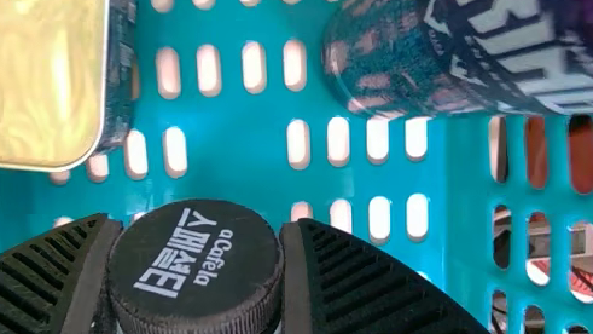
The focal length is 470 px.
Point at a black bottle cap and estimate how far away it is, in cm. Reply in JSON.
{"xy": [196, 268], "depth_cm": 10.4}
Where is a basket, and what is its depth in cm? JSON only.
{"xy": [261, 140], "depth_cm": 21.0}
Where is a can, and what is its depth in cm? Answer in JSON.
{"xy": [494, 13], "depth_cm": 8.2}
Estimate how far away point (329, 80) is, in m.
0.199
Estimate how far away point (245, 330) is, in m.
0.098
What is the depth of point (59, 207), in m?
0.212
